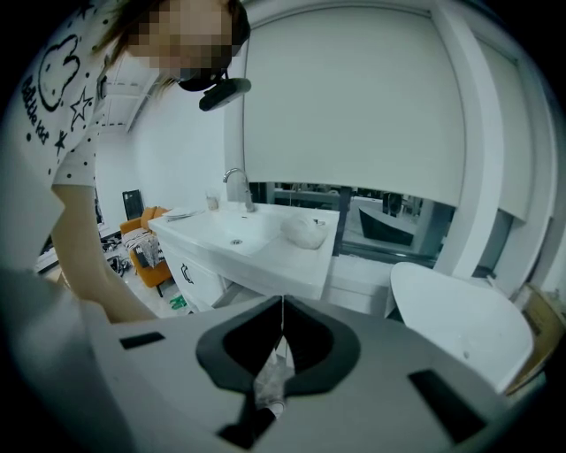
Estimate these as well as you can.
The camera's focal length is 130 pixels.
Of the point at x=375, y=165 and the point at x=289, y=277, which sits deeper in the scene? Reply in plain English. That's the point at x=375, y=165.
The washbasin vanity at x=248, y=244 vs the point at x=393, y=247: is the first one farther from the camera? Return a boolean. False
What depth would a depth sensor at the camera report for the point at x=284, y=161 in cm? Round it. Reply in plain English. Its depth is about 84 centimeters.
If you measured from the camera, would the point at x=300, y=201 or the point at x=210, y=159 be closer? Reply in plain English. The closer one is the point at x=210, y=159.
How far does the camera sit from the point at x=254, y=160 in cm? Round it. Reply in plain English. Its depth is about 93 centimeters.
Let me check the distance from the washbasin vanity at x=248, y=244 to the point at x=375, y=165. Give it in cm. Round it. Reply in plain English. Roughly 84 centimeters in a straight line.
